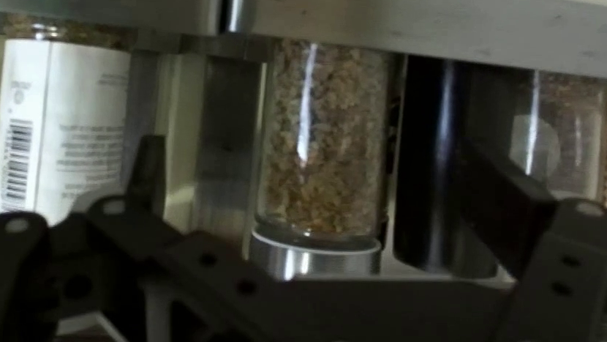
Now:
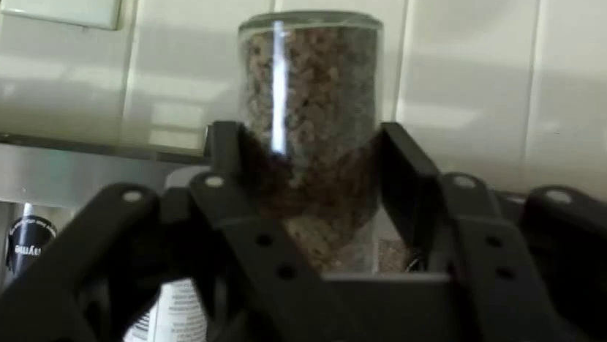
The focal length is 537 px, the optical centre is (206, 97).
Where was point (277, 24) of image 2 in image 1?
moved
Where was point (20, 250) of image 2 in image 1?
out of view
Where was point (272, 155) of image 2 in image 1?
moved
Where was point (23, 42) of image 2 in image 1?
out of view
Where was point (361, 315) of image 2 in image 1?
on the gripper
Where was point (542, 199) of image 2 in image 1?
on the gripper
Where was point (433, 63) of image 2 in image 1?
out of view
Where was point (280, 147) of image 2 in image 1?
moved
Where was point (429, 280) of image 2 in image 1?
on the gripper
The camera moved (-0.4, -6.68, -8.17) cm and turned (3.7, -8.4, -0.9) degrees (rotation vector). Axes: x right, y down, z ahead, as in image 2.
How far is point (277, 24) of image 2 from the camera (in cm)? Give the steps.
In image 1: it moved, so can't triangulate
Estimated depth ≈ 14.9 cm
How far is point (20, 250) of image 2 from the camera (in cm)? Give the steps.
In image 1: out of view, so can't triangulate
Estimated depth ≈ 26.4 cm
